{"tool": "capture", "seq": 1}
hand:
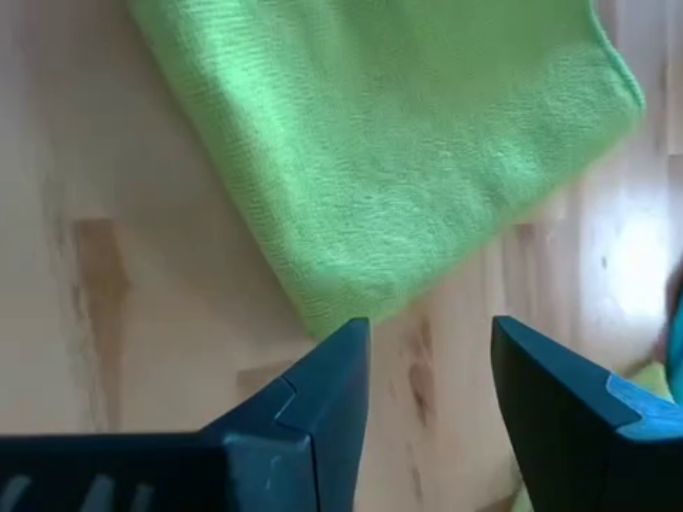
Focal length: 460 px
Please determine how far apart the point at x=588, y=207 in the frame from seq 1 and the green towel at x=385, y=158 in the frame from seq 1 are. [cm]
~13.2 centimeters.
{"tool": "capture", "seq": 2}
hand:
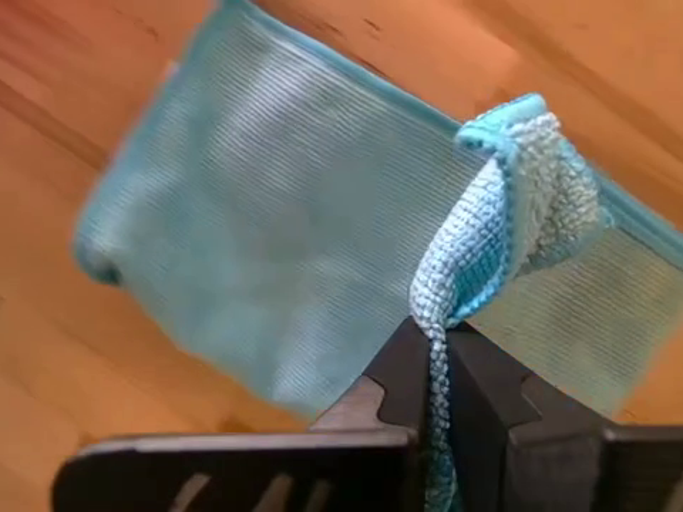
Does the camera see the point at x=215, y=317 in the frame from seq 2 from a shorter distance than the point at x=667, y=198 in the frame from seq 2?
No.
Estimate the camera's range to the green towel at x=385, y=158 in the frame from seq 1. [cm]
~18.4 centimeters.
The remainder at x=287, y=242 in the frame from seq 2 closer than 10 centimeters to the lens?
No.
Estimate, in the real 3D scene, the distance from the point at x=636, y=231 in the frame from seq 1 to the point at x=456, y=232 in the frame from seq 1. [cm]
~14.4 centimeters.
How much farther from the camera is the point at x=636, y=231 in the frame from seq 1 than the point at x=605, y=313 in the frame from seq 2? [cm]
7.2 centimeters.
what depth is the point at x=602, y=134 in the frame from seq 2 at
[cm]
~17.5 centimeters.
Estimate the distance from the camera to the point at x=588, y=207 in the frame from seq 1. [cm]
~24.1 centimeters.
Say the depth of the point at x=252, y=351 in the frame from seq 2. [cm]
~22.3 centimeters.
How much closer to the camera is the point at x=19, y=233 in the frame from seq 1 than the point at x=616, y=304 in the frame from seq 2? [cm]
2.8 centimeters.
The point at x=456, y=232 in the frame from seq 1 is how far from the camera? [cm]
~19.0 centimeters.
